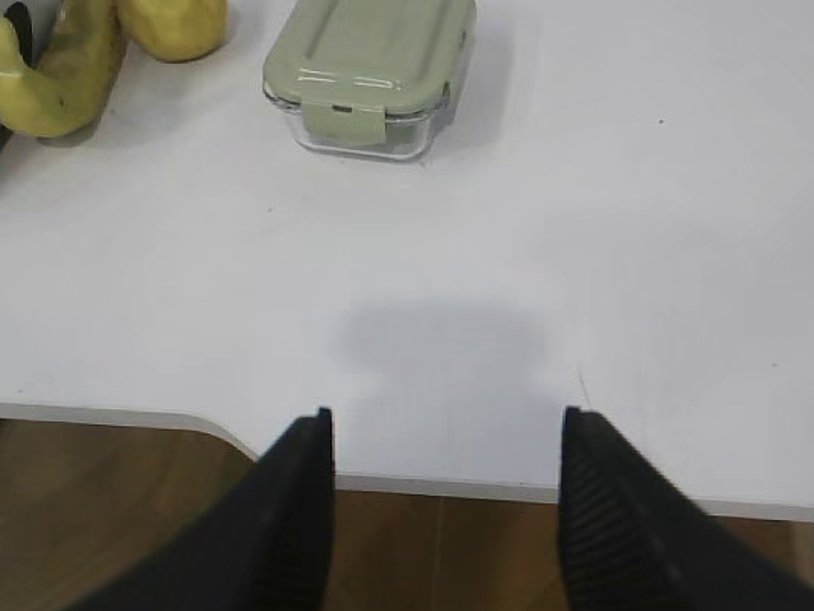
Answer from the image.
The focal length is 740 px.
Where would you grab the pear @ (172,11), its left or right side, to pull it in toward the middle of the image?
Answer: right
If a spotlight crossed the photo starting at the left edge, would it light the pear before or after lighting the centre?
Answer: before
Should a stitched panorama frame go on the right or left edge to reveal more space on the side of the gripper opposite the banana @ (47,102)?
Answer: right
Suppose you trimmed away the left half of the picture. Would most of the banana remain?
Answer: no
